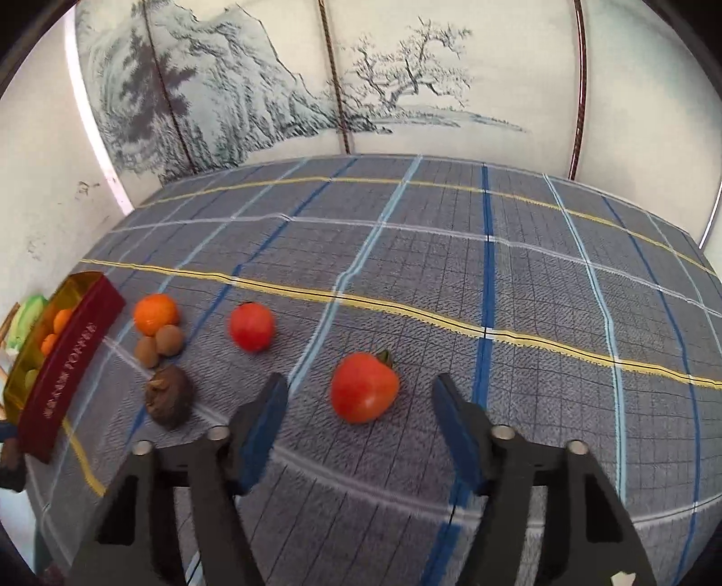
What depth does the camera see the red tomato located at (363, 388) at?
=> 12.5cm
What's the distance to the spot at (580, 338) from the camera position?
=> 14.5cm
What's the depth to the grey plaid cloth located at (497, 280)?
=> 19.2cm
